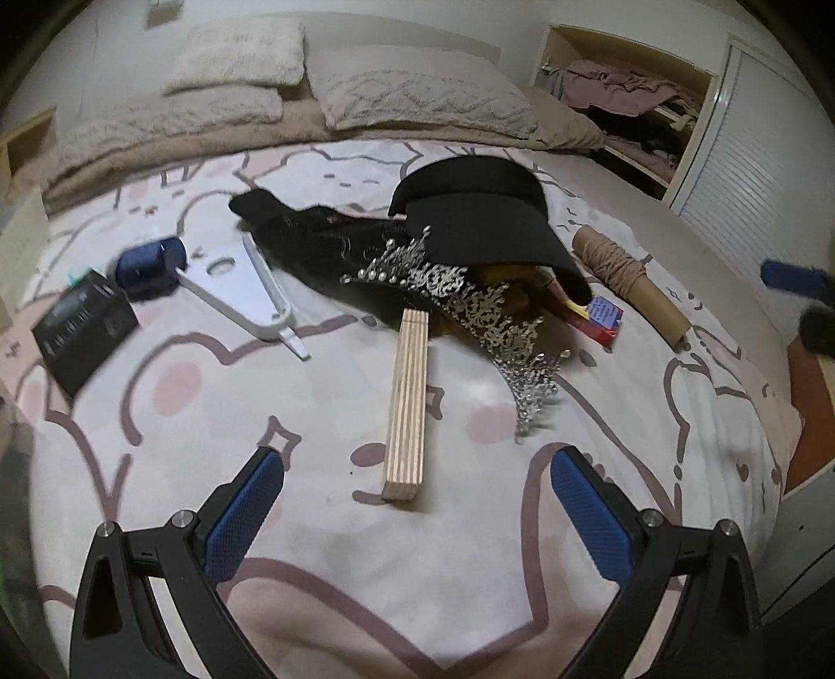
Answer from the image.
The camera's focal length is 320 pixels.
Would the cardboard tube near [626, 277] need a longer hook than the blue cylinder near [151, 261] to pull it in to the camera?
Yes
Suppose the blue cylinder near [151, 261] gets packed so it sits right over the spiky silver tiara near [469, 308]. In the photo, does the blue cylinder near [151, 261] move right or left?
Right
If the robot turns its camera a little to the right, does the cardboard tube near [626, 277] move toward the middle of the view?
Yes
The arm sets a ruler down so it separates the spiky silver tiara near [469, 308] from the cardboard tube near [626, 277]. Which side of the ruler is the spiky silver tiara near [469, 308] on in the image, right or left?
Left
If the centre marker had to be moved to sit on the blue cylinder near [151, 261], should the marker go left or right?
Left
